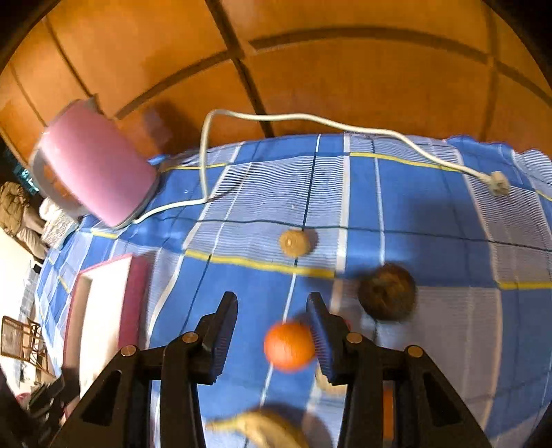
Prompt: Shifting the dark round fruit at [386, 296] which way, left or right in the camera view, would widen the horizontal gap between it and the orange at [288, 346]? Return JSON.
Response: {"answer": "right"}

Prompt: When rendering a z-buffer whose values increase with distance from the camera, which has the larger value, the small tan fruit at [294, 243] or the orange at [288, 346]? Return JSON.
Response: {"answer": "the small tan fruit"}

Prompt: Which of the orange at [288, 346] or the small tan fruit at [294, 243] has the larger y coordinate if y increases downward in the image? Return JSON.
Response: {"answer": "the orange"}

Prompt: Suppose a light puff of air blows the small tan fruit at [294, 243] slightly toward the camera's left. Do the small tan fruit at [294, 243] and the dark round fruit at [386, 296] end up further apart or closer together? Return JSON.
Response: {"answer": "further apart"}

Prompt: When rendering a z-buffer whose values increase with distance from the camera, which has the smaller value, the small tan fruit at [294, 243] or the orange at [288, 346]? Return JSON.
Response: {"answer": "the orange"}

